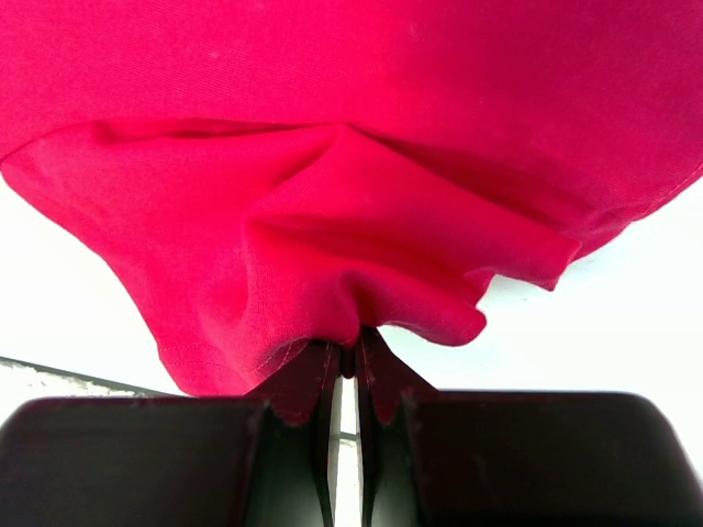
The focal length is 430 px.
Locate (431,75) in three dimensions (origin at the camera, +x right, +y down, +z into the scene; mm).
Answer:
(24, -53, 123)

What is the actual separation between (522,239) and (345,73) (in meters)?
0.075

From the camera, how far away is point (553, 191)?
136mm

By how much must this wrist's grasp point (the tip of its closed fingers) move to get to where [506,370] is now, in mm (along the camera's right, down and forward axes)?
(73, 29, 50)

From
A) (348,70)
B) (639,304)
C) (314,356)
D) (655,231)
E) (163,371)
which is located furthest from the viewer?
(163,371)

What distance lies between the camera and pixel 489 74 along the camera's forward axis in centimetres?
12.2

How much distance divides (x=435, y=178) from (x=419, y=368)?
0.209ft

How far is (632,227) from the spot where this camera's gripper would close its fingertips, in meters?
0.104

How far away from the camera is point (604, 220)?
141mm

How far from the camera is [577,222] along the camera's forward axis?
0.464 ft

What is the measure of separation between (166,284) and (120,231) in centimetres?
2.6

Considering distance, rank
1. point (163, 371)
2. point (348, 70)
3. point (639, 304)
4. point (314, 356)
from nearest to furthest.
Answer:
point (314, 356)
point (348, 70)
point (639, 304)
point (163, 371)

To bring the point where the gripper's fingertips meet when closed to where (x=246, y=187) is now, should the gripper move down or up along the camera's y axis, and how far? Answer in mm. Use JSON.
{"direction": "up", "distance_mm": 45}

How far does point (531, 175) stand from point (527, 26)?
41mm

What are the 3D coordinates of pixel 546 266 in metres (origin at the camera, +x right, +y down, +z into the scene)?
(0.066, 0.001, 0.144)

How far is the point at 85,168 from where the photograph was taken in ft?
0.456

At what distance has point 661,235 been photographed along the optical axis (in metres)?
0.150

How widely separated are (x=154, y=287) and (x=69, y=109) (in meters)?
0.067

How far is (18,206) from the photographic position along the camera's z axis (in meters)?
0.162

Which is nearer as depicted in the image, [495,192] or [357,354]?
[357,354]

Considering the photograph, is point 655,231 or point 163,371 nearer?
point 655,231

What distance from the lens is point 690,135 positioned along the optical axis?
126mm

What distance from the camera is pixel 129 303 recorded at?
0.189 m

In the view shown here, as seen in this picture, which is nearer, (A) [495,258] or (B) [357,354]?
(B) [357,354]

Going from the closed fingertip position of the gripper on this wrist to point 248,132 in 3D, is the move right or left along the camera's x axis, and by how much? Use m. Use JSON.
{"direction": "left", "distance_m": 0.031}

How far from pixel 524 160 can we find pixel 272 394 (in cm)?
10.1

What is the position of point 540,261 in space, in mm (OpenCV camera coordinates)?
(64, 0, 143)
